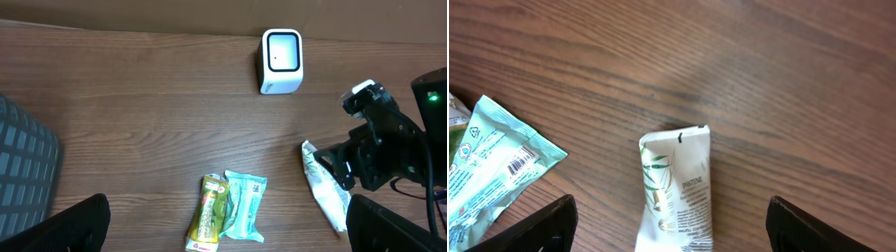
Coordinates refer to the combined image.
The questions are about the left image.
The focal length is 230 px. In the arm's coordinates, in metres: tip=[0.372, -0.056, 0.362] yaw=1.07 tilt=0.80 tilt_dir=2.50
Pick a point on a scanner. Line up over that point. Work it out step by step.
Scanner: at (281, 61)
Spot straight below the gripper: (197, 205)
Offset right in the image ~ 0.163 m
Offset up in the image ~ 0.292 m
Image right, in the arm's axes = (cos(yaw), sin(yaw)) = (cos(1.07), sin(1.07)) = (0.480, 0.877)
Image up, in the arm's axes = (-sin(yaw), cos(yaw)) = (-0.877, 0.480)
Move = offset right * image right + offset up * image up = 0.163 * (0.480, 0.877) + 0.292 * (-0.877, 0.480) = (-0.178, 0.283) m
Goal = tip + move = (0.372, -0.056) + (-0.178, 0.283) = (0.194, 0.227) m
Length of the move = sqrt((-0.178)**2 + 0.283**2) = 0.334 m
Already lined up (within 0.02 m)? 0.334 >= 0.02, so no
